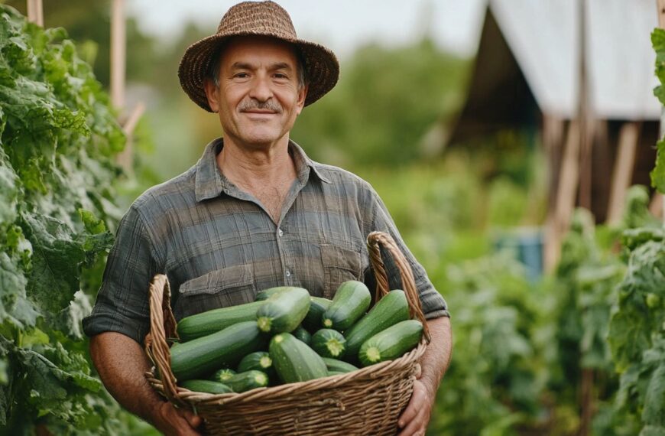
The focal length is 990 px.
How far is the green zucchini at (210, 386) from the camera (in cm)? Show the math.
Endpoints: (180, 384), (233, 391)
Physical size ≈ 17.1 cm
Size in pixels = √((233 - 180)² + (391 - 384)²) = 53 px
Distance from the camera = focal length × physical size / size in pixels = 990 × 17.1 / 53 = 319.4 cm
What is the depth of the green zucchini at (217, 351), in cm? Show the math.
Endpoints: (170, 367), (265, 334)
Physical size ≈ 33.2 cm
Size in pixels = √((265 - 170)² + (367 - 334)²) = 101 px
Distance from the camera = focal length × physical size / size in pixels = 990 × 33.2 / 101 = 325.4 cm
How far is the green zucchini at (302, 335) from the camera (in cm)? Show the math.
Endpoints: (295, 329), (310, 343)
Physical size ≈ 7.2 cm
Size in pixels = √((310 - 295)² + (343 - 329)²) = 21 px
Distance from the camera = focal length × physical size / size in pixels = 990 × 7.2 / 21 = 339.4 cm
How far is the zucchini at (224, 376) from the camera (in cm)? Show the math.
Endpoints: (212, 380), (233, 370)
Physical size ≈ 7.8 cm
Size in pixels = √((233 - 212)² + (380 - 370)²) = 23 px
Distance from the camera = focal length × physical size / size in pixels = 990 × 7.8 / 23 = 335.7 cm
